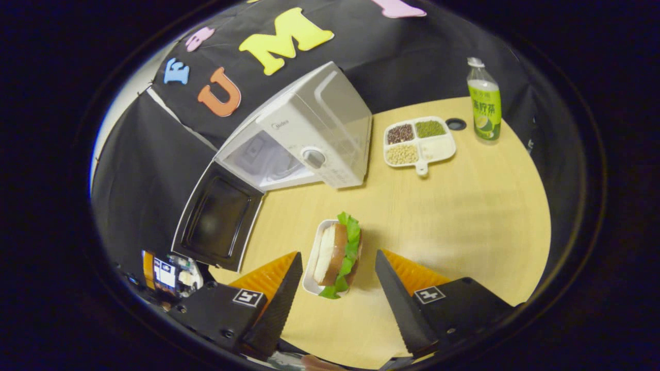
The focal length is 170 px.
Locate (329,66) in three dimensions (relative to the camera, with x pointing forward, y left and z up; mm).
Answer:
(312, 6, 357)

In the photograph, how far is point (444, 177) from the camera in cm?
24.9

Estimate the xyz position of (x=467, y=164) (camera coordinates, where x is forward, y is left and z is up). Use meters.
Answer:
(0.226, -0.252, 0.051)

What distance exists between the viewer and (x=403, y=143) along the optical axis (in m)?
0.338

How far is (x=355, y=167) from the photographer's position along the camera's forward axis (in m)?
0.316

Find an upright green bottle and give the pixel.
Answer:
(484, 102)

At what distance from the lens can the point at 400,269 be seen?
0.100 m

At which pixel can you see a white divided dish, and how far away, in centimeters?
(420,145), 30.7 centimeters

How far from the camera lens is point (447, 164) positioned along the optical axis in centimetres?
25.6

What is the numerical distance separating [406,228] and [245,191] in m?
0.520

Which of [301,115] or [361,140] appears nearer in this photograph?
[301,115]

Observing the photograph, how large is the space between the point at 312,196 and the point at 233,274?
1.514 feet

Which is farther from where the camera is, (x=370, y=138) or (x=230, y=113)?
(x=230, y=113)

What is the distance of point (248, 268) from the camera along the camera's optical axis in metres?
0.417

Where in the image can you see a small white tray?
[310,268]

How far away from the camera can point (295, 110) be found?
200mm

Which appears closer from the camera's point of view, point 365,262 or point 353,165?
point 365,262

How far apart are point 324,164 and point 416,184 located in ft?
0.585

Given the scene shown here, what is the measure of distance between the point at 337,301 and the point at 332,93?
0.455 m

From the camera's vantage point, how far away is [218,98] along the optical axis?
53.9cm
